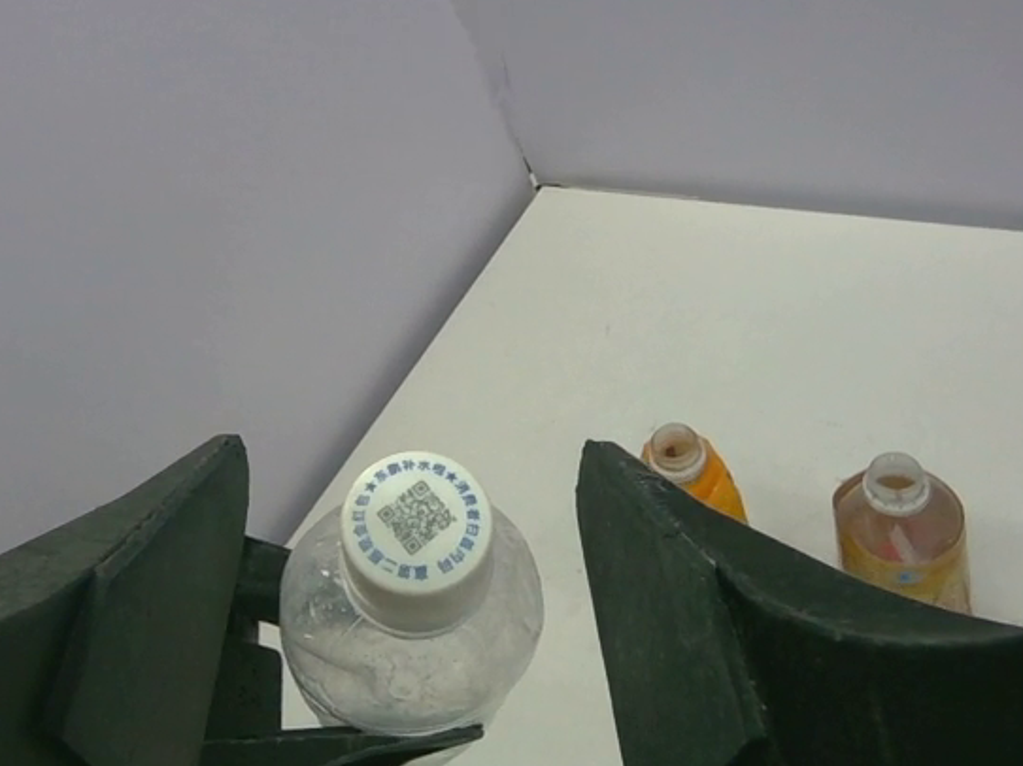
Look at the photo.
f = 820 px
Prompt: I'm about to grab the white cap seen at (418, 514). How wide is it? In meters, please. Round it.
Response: 0.03

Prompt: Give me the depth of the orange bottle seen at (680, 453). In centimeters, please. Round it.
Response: 46

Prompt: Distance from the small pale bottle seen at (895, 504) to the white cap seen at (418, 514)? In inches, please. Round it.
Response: 14

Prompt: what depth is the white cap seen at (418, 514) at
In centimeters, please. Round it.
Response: 16

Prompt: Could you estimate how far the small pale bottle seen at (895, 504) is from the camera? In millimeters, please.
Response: 425

